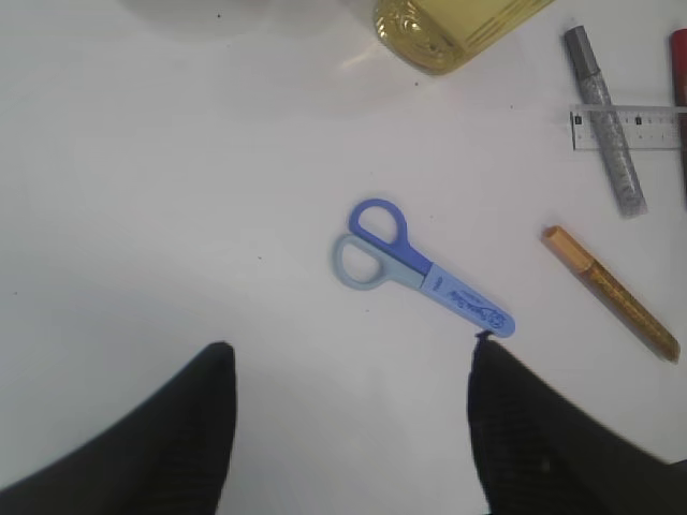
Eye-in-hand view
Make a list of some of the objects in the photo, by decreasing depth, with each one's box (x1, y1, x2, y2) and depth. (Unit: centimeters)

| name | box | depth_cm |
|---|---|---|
| clear plastic ruler | [570, 105, 687, 150] | 35.1 |
| silver glitter pen | [565, 26, 647, 218] | 34.3 |
| gold glitter pen | [543, 226, 681, 363] | 32.8 |
| blue scissors | [334, 198, 515, 337] | 29.6 |
| yellow bottle | [376, 0, 554, 74] | 28.7 |

